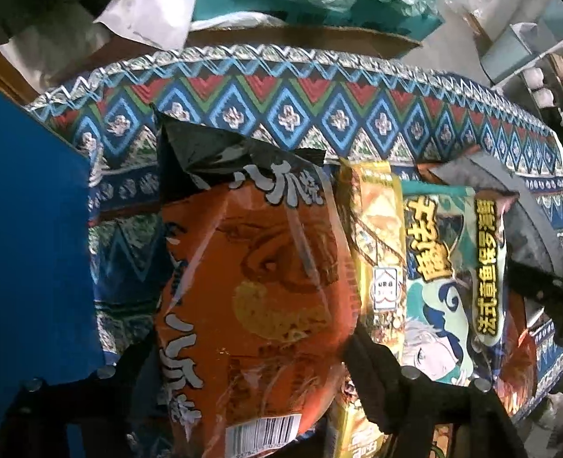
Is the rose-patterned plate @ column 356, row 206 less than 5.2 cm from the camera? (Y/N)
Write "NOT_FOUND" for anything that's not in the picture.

NOT_FOUND

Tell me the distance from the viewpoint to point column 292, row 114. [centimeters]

~16.4 cm

